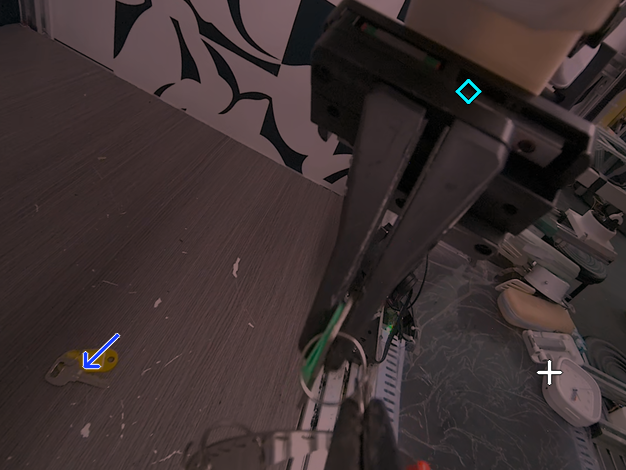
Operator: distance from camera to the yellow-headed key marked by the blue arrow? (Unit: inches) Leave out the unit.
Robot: 15.1
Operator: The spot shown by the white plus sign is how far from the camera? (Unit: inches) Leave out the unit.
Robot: 22.8
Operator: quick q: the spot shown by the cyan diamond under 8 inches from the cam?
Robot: yep
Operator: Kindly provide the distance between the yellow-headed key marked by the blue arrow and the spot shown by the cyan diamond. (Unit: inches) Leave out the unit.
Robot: 16.7
